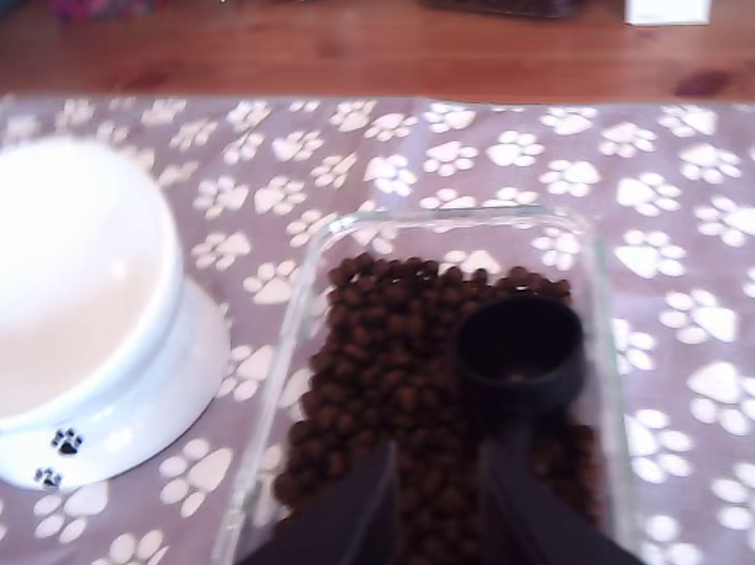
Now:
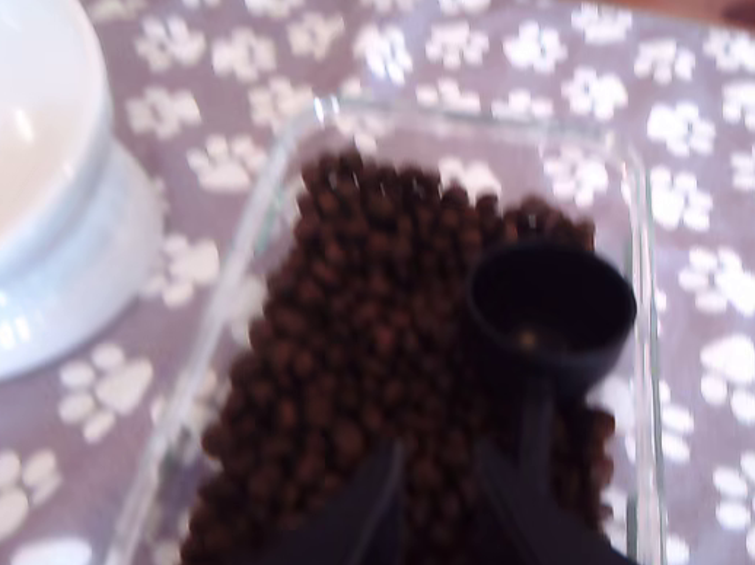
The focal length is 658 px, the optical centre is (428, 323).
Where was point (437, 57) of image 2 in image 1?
[434, 169]
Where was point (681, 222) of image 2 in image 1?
[657, 271]
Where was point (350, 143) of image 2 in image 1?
[366, 249]
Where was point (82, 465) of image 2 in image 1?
[182, 535]
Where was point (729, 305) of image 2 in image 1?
[708, 335]
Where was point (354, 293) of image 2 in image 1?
[381, 365]
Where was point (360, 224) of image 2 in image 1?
[379, 310]
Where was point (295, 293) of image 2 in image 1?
[332, 369]
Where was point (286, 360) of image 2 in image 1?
[330, 421]
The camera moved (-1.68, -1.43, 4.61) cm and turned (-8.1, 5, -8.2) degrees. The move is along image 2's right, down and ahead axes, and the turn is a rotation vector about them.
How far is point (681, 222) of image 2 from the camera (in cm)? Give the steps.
Same point in image 1: (657, 271)
Lens distortion: small
Without the rotation = (657, 271) rotated by (8.1, -5, 8.2) degrees = (609, 208)
Shift in x = 609 − 681 = -72 px
Pixels from centre = 609 − 428 = 181 px
Depth = (focal length × move right − pixels from centre × move ahead) ÷ shift = (658 × (-1.68) − 181 × 4.61) ÷ (-72) = (-1105.44 − 834.41) ÷ (-72) = -1939.85 ÷ (-72) = 26.9 cm
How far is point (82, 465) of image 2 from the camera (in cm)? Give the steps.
Same point in image 1: (182, 535)
Lens distortion: small
Without the rotation = (182, 535) rotated by (8.1, -5, 8.2) degrees = (102, 401)
Shift in y = 401 − 465 = -64 px
Pixels from centre = 401 − 323 = 78 px
Depth = (focal length × move down − pixels from centre × move ahead) ÷ shift = (658 × (-1.43) − 78 × 4.61) ÷ (-64) = (-940.94 − 359.58) ÷ (-64) = -1300.52 ÷ (-64) = 20.3 cm
